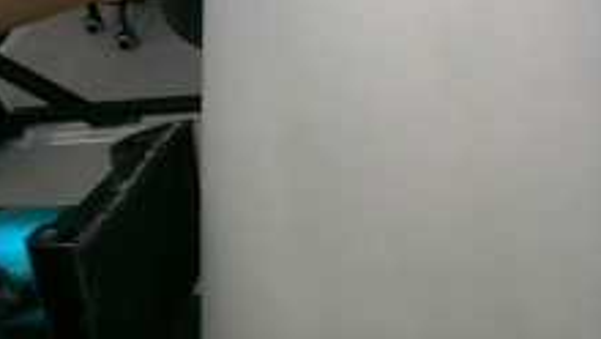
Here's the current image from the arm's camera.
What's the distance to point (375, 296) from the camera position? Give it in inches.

Maybe 2.7 inches.

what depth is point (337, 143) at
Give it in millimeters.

71 millimeters from the camera.

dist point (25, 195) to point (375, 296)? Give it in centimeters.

Around 152.3 centimeters, point to point.

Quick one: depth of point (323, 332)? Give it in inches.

I'd say 2.8 inches.

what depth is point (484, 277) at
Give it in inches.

Roughly 2.7 inches from the viewpoint.

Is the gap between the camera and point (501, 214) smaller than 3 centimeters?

No.

